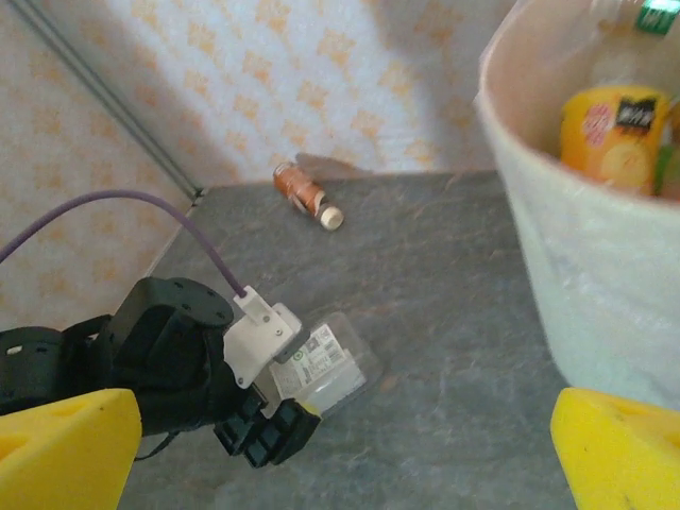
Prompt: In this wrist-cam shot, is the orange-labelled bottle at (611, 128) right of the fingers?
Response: yes

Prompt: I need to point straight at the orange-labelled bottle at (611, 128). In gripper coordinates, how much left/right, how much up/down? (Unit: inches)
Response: 6.6in to the right; 1.2in up

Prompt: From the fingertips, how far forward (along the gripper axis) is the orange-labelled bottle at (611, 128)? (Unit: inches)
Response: 7.8in

